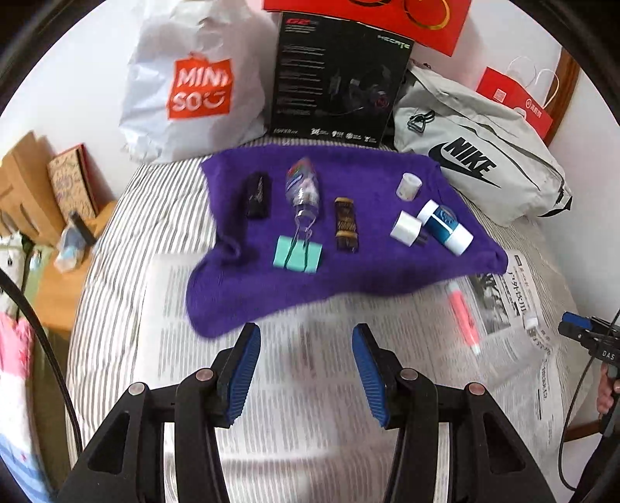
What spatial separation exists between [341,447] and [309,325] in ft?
0.355

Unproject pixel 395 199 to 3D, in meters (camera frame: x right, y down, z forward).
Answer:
(0.124, -0.096, 0.307)

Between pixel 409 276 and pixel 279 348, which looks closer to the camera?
pixel 279 348

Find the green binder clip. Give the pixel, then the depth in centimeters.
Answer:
(298, 255), 21.8 centimeters

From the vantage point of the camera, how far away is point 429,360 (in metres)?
0.193

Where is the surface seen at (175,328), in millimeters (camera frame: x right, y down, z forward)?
(-114, 52, 180)

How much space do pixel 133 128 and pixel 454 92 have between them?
0.511m

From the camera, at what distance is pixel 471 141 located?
29.0cm

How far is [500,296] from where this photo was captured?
0.246 meters

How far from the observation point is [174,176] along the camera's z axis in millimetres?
291

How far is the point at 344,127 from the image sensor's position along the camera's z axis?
361mm

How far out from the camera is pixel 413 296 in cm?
23.0

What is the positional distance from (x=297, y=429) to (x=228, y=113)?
360mm

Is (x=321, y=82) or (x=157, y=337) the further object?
(x=321, y=82)

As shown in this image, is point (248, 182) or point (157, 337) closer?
point (157, 337)

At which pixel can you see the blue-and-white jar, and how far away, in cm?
(445,226), 25.0 cm

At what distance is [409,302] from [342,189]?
0.559 feet

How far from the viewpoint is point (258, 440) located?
14.0cm

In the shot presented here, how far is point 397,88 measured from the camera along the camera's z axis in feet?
0.958
